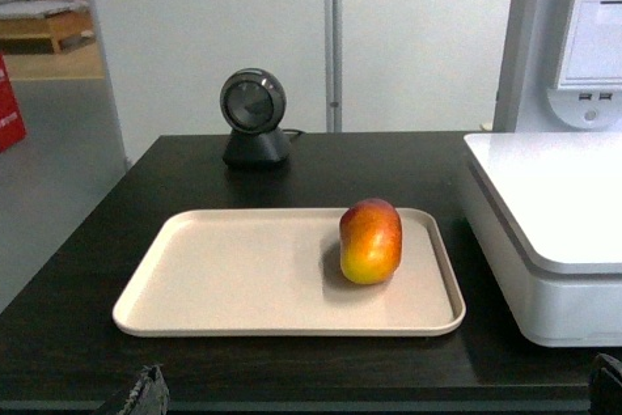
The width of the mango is 6 cm.
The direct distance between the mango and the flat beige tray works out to 14 cm.
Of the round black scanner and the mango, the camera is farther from the round black scanner.
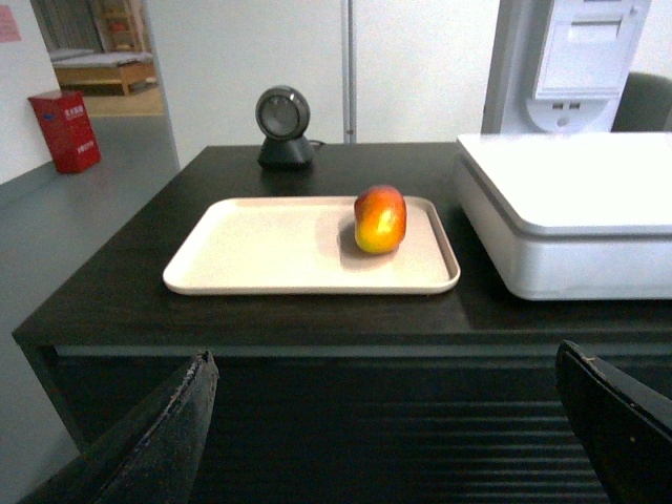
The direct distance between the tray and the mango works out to 14 cm.
